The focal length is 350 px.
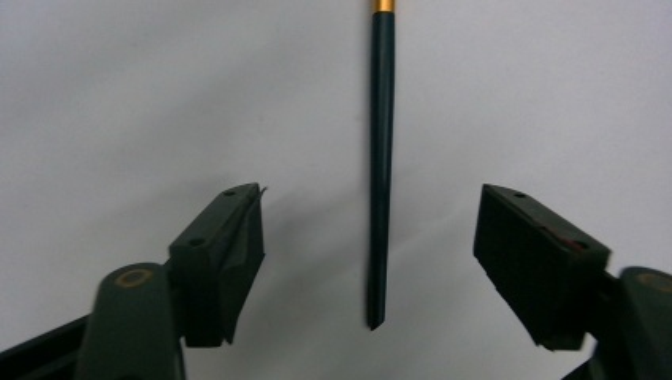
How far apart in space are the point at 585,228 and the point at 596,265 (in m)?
0.088

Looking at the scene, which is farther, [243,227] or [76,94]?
[76,94]

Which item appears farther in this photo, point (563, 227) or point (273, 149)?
point (273, 149)

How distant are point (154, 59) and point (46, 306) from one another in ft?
0.288

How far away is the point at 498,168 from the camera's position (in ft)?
0.419

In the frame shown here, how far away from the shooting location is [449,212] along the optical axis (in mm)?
127

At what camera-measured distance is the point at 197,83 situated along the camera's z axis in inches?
4.37

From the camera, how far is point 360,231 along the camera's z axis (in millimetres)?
123

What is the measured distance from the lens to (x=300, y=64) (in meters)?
0.114

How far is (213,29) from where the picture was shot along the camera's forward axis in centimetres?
11.0

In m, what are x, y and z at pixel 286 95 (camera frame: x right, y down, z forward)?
(-0.017, -0.032, 0.115)

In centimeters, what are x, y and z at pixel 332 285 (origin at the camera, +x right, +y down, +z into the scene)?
(-0.2, 3.4, 12.4)

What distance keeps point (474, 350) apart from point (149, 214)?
130mm

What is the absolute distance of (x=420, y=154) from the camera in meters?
0.123

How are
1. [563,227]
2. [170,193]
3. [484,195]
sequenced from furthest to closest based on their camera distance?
[170,193], [484,195], [563,227]

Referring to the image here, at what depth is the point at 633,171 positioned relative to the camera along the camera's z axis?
0.135m

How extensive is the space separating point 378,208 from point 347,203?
0.011 meters

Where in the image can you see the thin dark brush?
(381,167)
